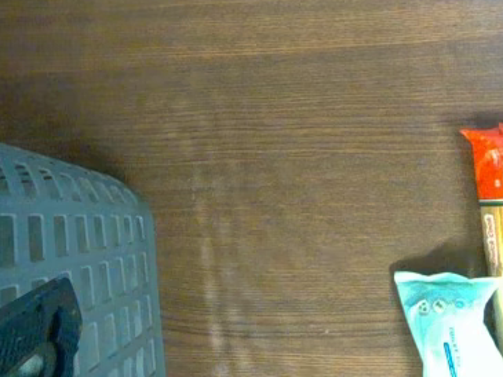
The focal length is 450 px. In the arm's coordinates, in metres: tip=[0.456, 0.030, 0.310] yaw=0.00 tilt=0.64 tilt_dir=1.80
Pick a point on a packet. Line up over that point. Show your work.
Packet: pixel (445, 299)
Going straight down, the gripper lands at: (359, 235)
Offset right in the image ≈ 0.070 m
Offset up in the image ≈ -0.049 m
Image right, in the arm's axes = (cos(yaw), sin(yaw)) = (cos(0.00), sin(0.00)) = (1.000, 0.000)
Image up, in the arm's axes = (-sin(yaw), cos(yaw)) = (0.000, 1.000)
Move = offset right × image right + offset up × image up = 0.070 × (1.000, 0.000) + (-0.049) × (0.000, 1.000) = (0.070, -0.049) m
Goal = tip + move = (0.456, 0.030) + (0.070, -0.049) = (0.526, -0.019) m
Length of the move = √(0.070² + (-0.049)²) = 0.085 m
Already lined up (within 0.02 m)? 0.085 ≥ 0.02, so no
